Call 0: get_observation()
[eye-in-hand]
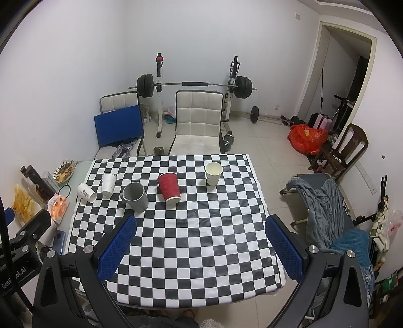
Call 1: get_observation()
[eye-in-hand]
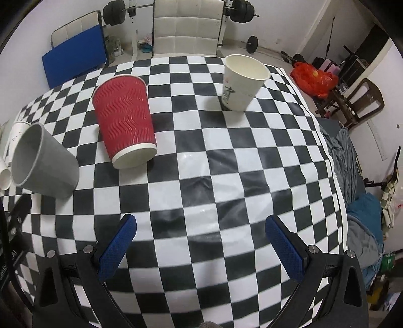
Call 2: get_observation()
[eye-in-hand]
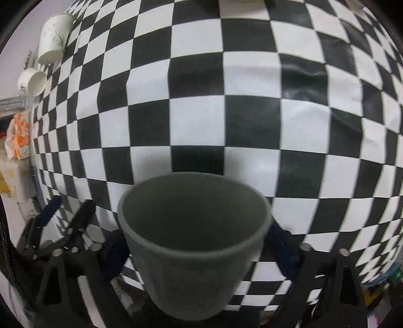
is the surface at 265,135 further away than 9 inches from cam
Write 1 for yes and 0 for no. 0
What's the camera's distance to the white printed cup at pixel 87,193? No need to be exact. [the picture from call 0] roughly 21 inches
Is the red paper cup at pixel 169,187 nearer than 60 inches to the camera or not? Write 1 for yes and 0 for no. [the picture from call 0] 1
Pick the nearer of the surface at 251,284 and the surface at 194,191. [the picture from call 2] the surface at 194,191
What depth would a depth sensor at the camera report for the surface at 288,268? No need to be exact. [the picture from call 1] roughly 3 inches
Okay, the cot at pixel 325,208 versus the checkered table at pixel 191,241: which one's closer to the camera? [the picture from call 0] the checkered table
